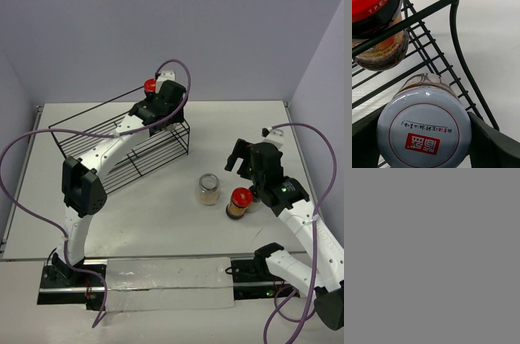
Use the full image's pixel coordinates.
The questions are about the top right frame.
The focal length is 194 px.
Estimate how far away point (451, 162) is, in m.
0.117
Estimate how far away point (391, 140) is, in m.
0.115
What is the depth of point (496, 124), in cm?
19.5
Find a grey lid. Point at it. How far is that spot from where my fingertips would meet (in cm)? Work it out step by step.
Where the fingertips would meet: pixel (424, 114), depth ≈ 14.9 cm
Grey lid: pixel (424, 129), depth ≈ 11.3 cm
Forward = object depth - fingertip depth = 11.3 - 14.9 = -3.6 cm
Right of the fingertips ≈ 0.1 cm
Down from the fingertips ≈ 0.5 cm
Total distance = sqrt(forward^2 + right^2 + down^2) = sqrt((-3.6)^2 + 0.1^2 + 0.5^2) = 3.6 cm
